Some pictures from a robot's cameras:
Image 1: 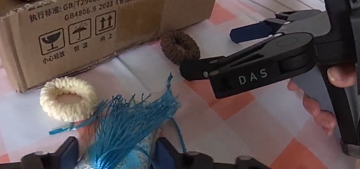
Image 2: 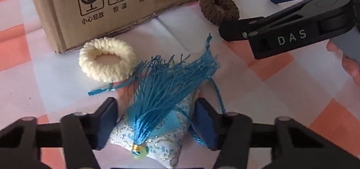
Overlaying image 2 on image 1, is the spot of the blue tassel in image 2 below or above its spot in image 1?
Above
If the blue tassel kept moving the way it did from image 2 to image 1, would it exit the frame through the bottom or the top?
The bottom
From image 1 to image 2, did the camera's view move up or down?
Down
